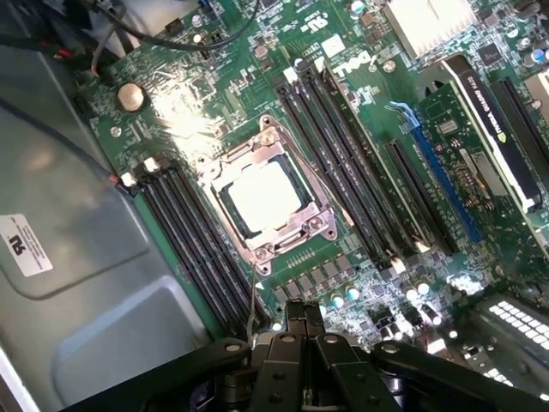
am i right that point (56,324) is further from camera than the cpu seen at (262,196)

No

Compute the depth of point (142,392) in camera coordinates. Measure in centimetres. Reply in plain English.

From where the picture was taken, point (142,392) is about 7.7cm away.

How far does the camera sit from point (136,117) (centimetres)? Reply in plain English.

The distance from the camera to point (136,117) is 25.4cm.

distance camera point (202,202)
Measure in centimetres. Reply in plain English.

The camera sees point (202,202) at a depth of 25.5cm.

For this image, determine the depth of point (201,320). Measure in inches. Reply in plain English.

The camera sees point (201,320) at a depth of 10.4in.

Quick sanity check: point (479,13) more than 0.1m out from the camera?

Yes

